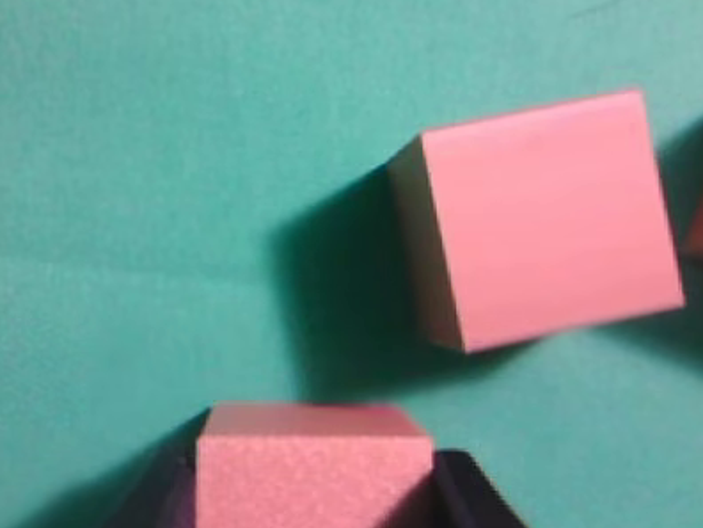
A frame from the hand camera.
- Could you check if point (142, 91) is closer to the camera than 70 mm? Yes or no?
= No.
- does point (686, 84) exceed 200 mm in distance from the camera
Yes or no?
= No.
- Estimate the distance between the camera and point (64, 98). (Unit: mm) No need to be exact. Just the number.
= 144
